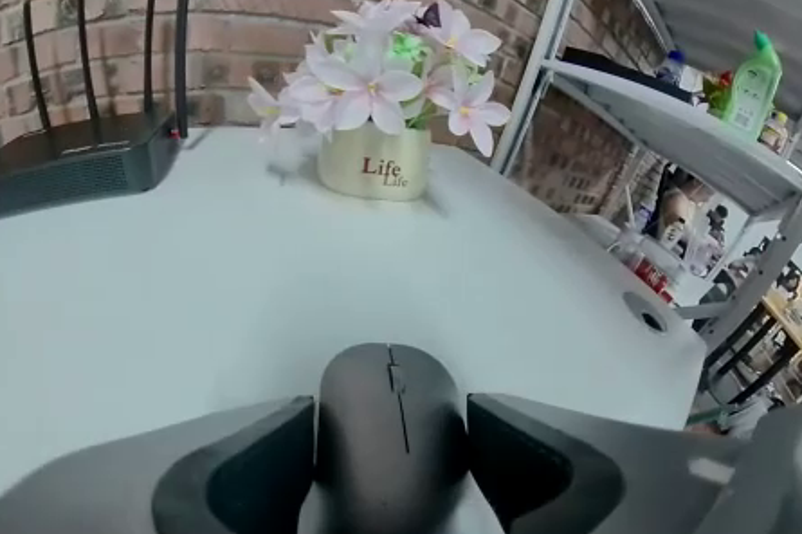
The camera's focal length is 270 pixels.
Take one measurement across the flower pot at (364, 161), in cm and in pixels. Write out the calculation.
Real size: about 11.4 cm
Edges: (320, 152), (427, 169)
Apparent size = sqrt((427 - 320)^2 + (169 - 152)^2) = 108 px
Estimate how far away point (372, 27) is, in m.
0.17
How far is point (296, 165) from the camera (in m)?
0.32
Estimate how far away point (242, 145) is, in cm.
34.0
